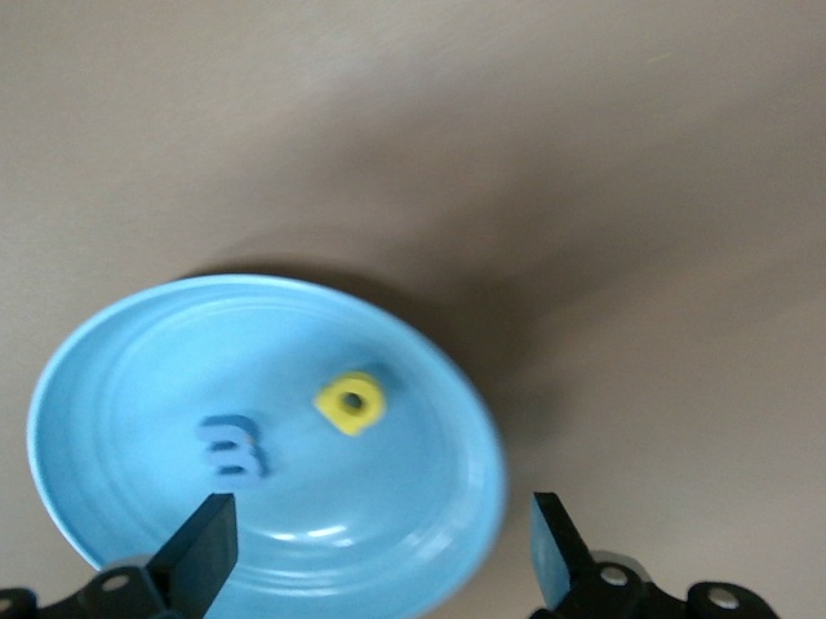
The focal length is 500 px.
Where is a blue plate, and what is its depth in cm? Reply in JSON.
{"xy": [118, 374], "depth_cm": 20.8}
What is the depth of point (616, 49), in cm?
16.8
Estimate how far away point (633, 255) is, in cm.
19.6
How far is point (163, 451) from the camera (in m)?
0.227
